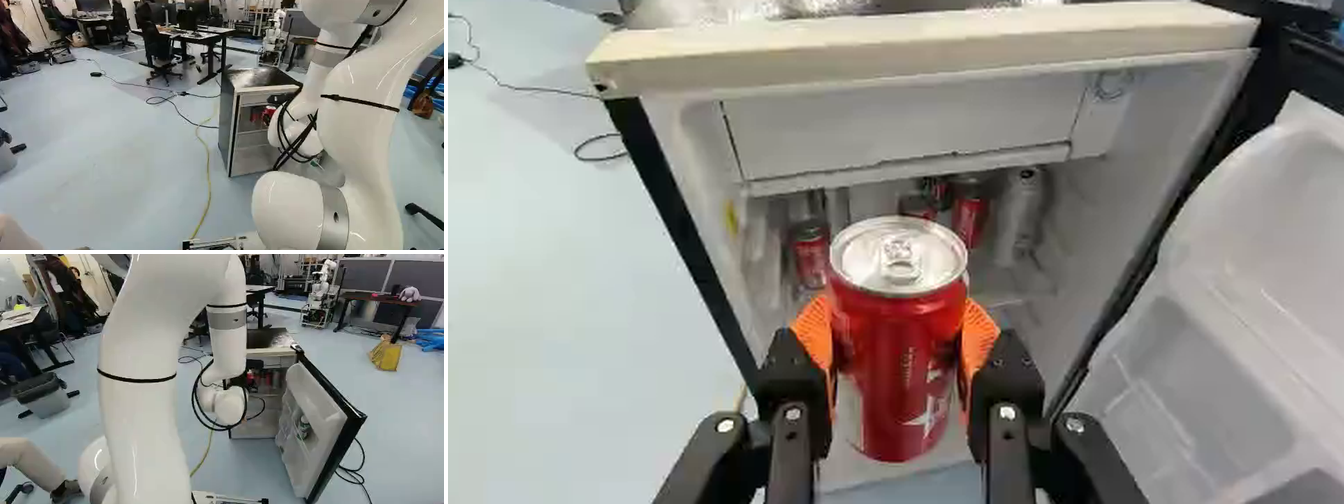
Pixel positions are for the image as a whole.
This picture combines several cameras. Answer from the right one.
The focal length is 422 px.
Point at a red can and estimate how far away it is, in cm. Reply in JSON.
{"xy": [900, 369], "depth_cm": 17.5}
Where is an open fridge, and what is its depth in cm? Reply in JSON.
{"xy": [925, 46], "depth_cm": 25.6}
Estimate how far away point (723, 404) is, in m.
0.894
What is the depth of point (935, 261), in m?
0.174
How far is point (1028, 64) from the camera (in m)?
0.276
